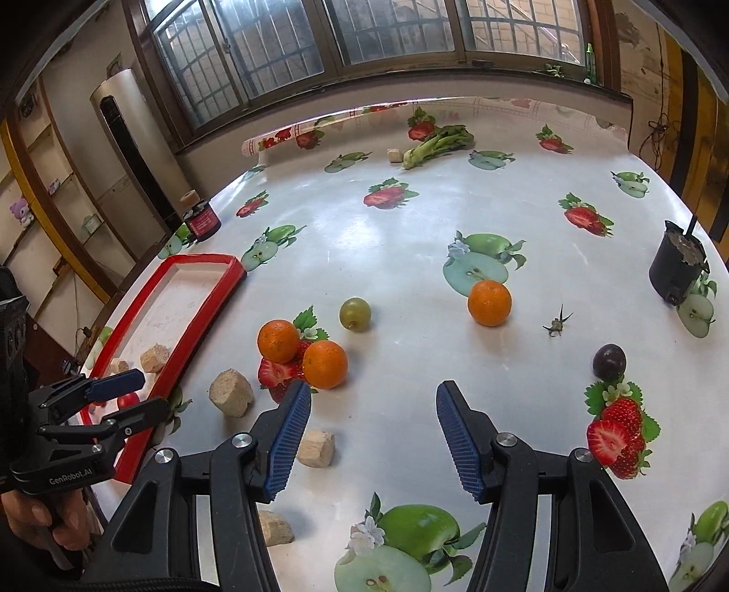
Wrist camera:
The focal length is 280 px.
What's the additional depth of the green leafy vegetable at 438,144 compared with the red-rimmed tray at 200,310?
14.0 centimeters

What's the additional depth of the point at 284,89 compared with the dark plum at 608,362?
99.8 centimeters

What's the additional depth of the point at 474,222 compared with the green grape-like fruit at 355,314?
6.6 centimeters

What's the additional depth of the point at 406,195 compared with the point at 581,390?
19.2 centimeters

